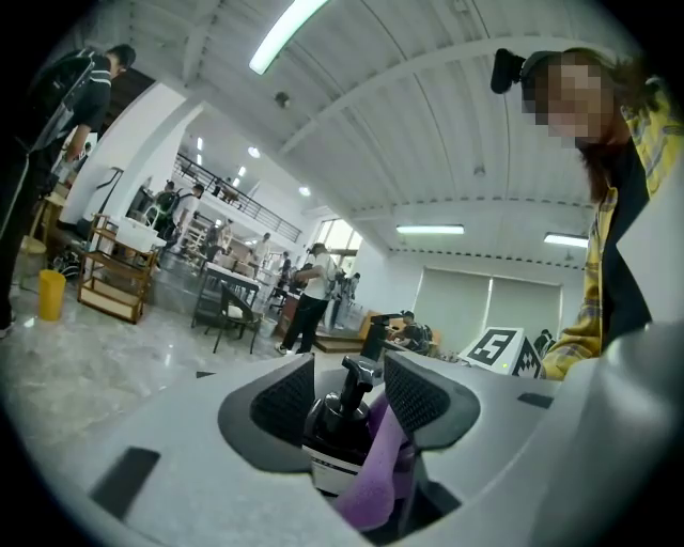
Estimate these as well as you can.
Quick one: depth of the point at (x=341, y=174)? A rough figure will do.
8 feet.

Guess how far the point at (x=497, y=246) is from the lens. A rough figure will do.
9 feet.

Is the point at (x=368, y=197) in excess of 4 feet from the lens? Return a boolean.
True

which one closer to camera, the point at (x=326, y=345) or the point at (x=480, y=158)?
The point at (x=480, y=158).

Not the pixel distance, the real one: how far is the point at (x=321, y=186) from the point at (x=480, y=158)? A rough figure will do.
8 feet.

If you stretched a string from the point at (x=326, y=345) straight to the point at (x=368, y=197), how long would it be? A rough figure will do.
10 feet.

